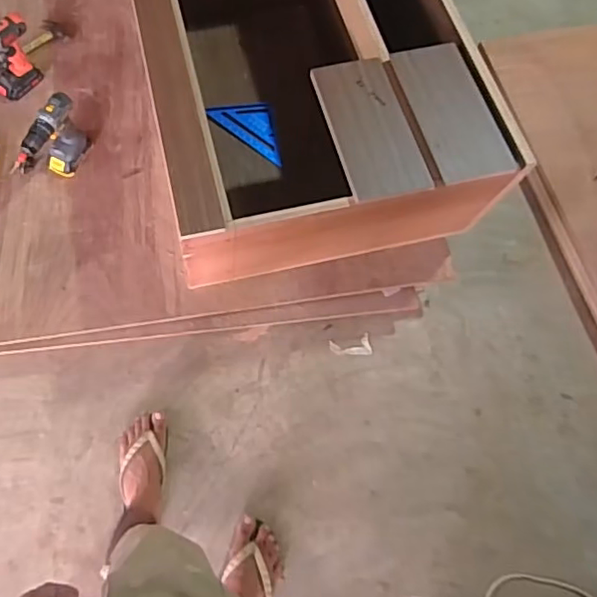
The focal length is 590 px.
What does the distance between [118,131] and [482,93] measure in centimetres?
86.0

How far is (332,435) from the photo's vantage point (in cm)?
144.2

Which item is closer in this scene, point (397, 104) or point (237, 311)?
point (397, 104)

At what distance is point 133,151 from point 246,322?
51.1cm

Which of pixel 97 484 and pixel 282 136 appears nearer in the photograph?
pixel 97 484

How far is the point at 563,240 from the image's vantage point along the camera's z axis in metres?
1.598

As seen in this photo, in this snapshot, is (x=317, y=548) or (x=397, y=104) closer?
(x=397, y=104)

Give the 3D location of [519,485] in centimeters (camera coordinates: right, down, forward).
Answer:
(45.1, 37.2, 147.1)

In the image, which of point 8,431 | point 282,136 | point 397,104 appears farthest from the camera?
point 282,136

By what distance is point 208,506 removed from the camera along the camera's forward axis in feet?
4.514

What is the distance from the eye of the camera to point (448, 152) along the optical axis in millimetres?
1161

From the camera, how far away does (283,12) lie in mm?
1482

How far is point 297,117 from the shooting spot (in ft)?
4.852

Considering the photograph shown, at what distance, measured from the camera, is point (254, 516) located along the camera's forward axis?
1399 mm

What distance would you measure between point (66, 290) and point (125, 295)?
13.6 centimetres

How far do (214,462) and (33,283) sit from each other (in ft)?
1.877

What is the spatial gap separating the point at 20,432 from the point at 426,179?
1049mm

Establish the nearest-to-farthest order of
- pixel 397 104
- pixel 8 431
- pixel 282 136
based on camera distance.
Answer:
1. pixel 397 104
2. pixel 8 431
3. pixel 282 136

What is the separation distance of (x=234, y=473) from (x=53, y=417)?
1.413 ft

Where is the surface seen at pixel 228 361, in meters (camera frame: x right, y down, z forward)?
(-0.177, 0.139, 1.465)

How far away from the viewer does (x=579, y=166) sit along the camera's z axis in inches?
61.55

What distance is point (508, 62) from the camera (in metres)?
1.766

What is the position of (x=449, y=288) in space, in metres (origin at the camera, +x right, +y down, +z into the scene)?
(0.361, -0.043, 1.578)
